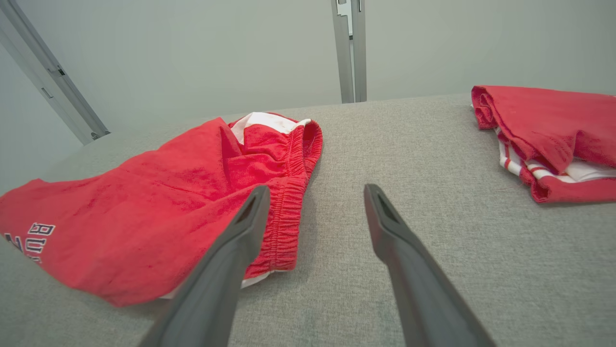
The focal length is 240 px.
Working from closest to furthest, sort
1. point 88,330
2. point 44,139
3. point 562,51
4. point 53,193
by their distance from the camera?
point 88,330 → point 53,193 → point 562,51 → point 44,139

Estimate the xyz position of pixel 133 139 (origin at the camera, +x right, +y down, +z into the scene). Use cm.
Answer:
(-33.9, -6.4, 45.3)

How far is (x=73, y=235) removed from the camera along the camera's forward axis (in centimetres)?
18.3

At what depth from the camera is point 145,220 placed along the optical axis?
0.194 meters

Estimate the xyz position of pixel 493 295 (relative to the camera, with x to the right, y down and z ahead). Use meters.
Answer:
(0.117, 0.077, 0.146)

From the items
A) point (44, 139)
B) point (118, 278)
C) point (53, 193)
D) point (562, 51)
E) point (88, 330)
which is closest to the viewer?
point (118, 278)

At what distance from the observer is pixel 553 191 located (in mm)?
175

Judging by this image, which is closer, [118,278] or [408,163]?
[118,278]

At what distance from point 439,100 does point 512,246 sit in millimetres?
264

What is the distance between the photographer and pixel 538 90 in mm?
281

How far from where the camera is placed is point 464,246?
0.562ft

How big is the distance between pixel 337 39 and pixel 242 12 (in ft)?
0.838

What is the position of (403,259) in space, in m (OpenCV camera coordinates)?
(0.029, 0.027, 0.073)

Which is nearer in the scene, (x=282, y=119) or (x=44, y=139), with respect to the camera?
(x=282, y=119)

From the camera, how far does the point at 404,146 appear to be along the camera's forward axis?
274 mm

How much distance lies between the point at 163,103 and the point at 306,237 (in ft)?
2.802

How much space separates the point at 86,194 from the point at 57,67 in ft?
3.121

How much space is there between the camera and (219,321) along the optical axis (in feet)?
0.197

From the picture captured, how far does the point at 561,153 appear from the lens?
7.14 inches

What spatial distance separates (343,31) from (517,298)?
633 millimetres

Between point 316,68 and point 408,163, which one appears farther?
point 316,68

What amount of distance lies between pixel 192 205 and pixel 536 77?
83.0cm

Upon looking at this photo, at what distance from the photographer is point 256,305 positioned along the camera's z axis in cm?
16.9
